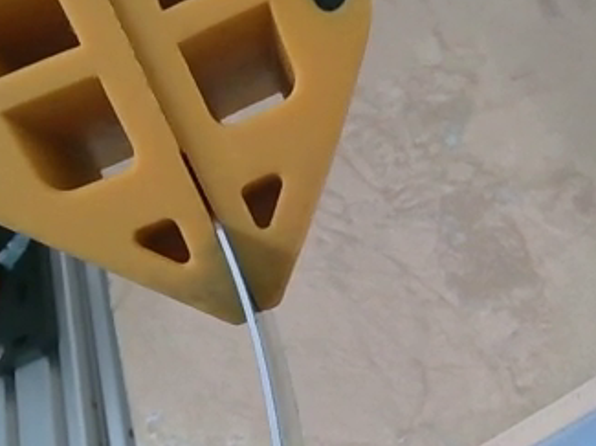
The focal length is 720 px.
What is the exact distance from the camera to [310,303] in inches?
14.50

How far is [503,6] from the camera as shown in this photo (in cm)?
44.3

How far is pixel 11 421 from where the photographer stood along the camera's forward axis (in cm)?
39.4

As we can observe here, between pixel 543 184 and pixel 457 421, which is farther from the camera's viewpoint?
pixel 543 184

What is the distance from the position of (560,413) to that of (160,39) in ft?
0.865

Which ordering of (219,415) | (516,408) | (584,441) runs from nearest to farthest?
(584,441) → (516,408) → (219,415)

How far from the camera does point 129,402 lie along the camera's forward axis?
371 mm

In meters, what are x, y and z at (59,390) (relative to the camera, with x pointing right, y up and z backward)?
(-0.133, -0.093, -0.397)

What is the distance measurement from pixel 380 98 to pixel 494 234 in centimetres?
12.1

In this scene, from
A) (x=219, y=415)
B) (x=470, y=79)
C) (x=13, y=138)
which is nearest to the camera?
(x=13, y=138)

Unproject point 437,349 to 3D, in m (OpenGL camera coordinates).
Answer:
(0.065, -0.059, -0.329)

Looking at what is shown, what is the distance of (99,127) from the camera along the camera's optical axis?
8.8cm

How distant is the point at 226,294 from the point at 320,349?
272 millimetres

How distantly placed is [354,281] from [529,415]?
0.362ft

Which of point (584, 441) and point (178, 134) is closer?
point (178, 134)

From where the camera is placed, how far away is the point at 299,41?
7.9 centimetres

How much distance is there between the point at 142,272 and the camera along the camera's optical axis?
0.082 meters

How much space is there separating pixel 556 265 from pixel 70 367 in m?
0.261

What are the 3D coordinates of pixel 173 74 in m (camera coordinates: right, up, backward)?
(-0.013, 0.015, -0.078)

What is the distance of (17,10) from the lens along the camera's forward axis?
3.03 inches

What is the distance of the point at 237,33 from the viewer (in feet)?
0.266

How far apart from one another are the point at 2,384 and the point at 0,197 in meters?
0.370

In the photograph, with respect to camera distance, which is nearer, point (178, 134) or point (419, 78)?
point (178, 134)
